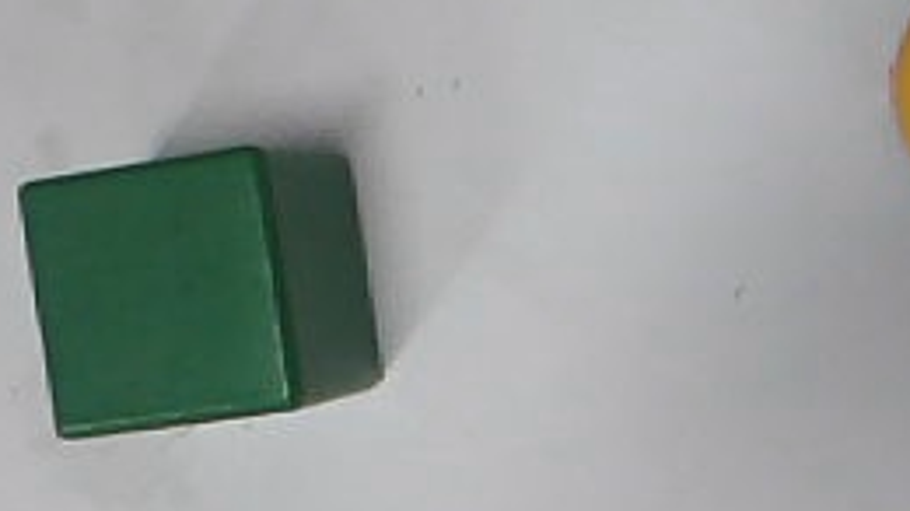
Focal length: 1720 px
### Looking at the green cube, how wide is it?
It measures about 6.3cm.

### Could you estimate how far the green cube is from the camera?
It's about 30.7cm away.

